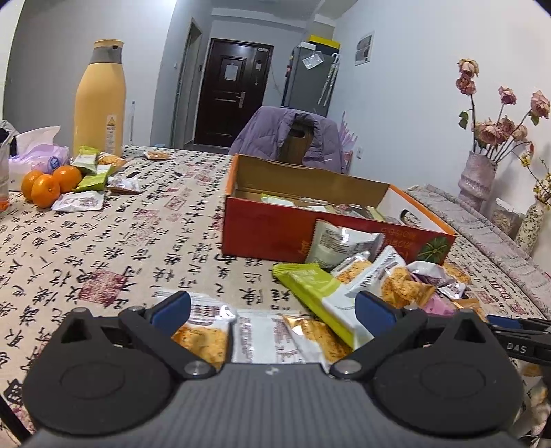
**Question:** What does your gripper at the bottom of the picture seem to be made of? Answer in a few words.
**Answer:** Black plastic or rubber

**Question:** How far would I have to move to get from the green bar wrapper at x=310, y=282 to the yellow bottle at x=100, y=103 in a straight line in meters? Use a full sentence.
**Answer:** Measured point to point, the green bar wrapper at x=310, y=282 and the yellow bottle at x=100, y=103 are 0.58 m apart.

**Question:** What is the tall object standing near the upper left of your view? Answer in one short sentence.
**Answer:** It is a yellowish bottle.

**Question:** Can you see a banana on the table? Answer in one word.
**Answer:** No

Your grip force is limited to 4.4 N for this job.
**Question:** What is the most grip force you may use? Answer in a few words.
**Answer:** 4.4 N

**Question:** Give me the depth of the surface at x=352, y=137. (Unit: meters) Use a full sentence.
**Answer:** The surface at x=352, y=137 sits 2.12 m from the camera.

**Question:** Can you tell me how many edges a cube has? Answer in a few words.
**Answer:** Twelve edges

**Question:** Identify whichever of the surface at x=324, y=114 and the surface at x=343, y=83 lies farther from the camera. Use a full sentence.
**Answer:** Of the surface at x=324, y=114 and the surface at x=343, y=83, the one with the larger depth is the surface at x=324, y=114.

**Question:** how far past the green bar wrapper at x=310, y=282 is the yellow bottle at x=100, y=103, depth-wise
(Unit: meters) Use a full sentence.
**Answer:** In this image, the yellow bottle at x=100, y=103 is behind the green bar wrapper at x=310, y=282 by roughly 0.20 m.

